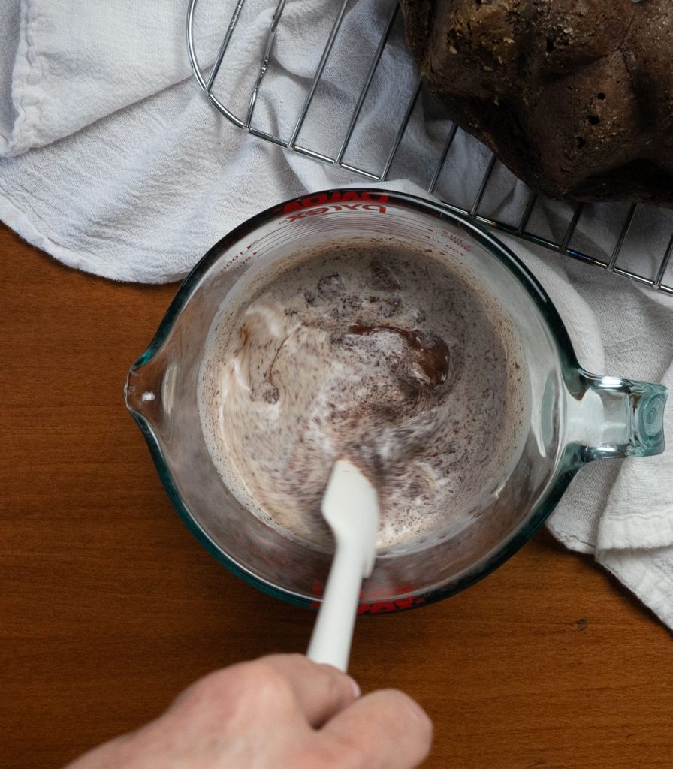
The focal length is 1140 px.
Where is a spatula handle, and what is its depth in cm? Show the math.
Position in the image: (338, 610)
Edges: (327, 664), (350, 547)
Size in pixels = √((350 - 327)² + (664 - 547)²) = 119 px
Physical size ≈ 5.2 cm
Distance from the camera = focal length × physical size / size in pixels = 1140 × 5.2 / 119 = 49.8 cm
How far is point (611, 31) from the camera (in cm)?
50.6
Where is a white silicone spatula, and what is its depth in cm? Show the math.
Position in the image: (346, 562)
Edges: (332, 664), (355, 467)
Size in pixels = √((355 - 332)² + (664 - 467)²) = 198 px
Physical size ≈ 9.4 cm
Distance from the camera = focal length × physical size / size in pixels = 1140 × 9.4 / 198 = 54.1 cm
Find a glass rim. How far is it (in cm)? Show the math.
Position in the image: (493, 251)
Edges: (146, 349), (570, 444)
Size in pixels = √((570 - 146)² + (444 - 349)²) = 435 px
Physical size ≈ 20.5 cm
Distance from the camera = focal length × physical size / size in pixels = 1140 × 20.5 / 435 = 53.7 cm
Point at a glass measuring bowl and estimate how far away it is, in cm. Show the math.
Position in the image: (525, 485)
Edges: (129, 381), (660, 427)
Size in pixels = √((660 - 129)² + (427 - 381)²) = 533 px
Physical size ≈ 26.0 cm
Distance from the camera = focal length × physical size / size in pixels = 1140 × 26.0 / 533 = 55.6 cm
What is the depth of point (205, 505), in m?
0.57
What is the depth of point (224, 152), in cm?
62.9
